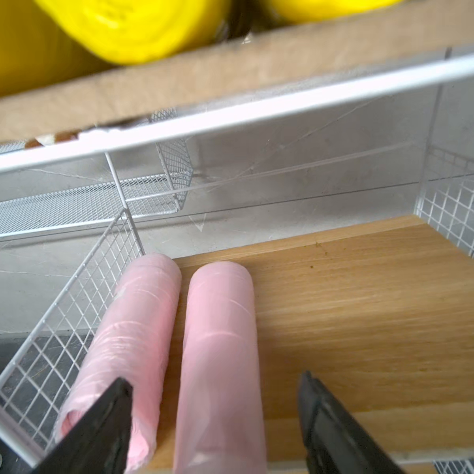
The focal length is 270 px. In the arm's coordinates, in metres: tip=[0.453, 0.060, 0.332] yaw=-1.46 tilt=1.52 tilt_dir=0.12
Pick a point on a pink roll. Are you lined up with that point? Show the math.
Pink roll: pixel (219, 417)
Where the gripper would land if it went straight down: (221, 388)
Gap right in the picture ≈ -0.005 m
Gap up in the picture ≈ 0.004 m
Picture right, in the arm's axes = (cos(yaw), sin(yaw)) = (cos(-1.46), sin(-1.46)) = (0.111, -0.994)
Picture up, in the arm's axes = (-sin(yaw), cos(yaw)) = (0.994, 0.111)
Move = gap right × picture right + gap up × picture up = -0.005 × (0.111, -0.994) + 0.004 × (0.994, 0.111) = (0.003, 0.005) m
New position = tip + move = (0.453, 0.060) + (0.003, 0.005) = (0.456, 0.065) m
Distance to move = √(0.003² + 0.005²) = 0.006 m
Lined up (within 0.02 m)? 0.006 < 0.02, so yes
